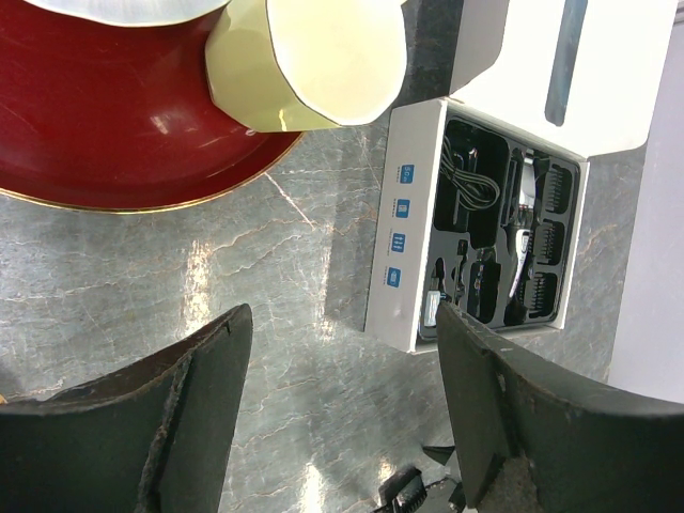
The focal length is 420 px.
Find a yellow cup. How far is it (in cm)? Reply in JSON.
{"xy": [311, 59], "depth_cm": 18.8}
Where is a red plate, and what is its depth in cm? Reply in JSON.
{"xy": [97, 150], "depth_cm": 23.8}
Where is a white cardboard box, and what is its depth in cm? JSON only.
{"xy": [405, 241], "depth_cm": 35.1}
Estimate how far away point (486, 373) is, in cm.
9.4
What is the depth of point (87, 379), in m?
0.256
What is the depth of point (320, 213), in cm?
34.3
